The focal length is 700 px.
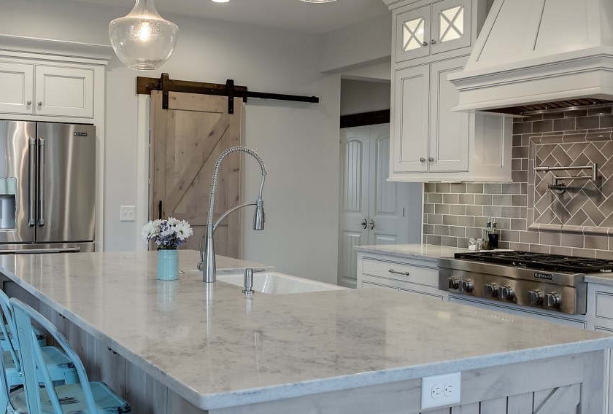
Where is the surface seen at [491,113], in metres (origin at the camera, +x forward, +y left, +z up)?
(4.44, -1.13, 0.58)

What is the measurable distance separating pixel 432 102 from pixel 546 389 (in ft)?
10.2

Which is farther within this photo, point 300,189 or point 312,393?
point 300,189

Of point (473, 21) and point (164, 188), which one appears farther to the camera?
point (164, 188)

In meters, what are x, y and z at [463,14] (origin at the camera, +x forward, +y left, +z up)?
(4.56, -0.99, 1.23)

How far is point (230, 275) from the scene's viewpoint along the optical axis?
335cm

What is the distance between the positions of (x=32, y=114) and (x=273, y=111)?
2191mm

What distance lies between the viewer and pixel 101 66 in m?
5.23

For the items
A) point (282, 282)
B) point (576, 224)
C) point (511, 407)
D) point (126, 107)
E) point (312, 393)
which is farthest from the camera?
point (126, 107)

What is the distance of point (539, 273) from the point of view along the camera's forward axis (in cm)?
361

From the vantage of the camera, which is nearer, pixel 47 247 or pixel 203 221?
pixel 47 247

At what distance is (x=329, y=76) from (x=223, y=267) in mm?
3537

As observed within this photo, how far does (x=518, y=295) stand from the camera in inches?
147

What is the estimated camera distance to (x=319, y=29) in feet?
20.7

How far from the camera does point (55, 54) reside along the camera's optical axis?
5022 millimetres

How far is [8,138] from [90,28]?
1137mm

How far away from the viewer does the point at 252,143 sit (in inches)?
245

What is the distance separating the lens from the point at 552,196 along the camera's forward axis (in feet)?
14.5

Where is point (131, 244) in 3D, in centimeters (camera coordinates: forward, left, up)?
(561, 144, -31)

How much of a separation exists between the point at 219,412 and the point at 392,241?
627 cm

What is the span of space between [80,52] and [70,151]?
75cm

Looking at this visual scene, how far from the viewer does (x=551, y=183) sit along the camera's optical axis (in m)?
4.42

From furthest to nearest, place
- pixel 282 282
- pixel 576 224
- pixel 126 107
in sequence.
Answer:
pixel 126 107
pixel 576 224
pixel 282 282
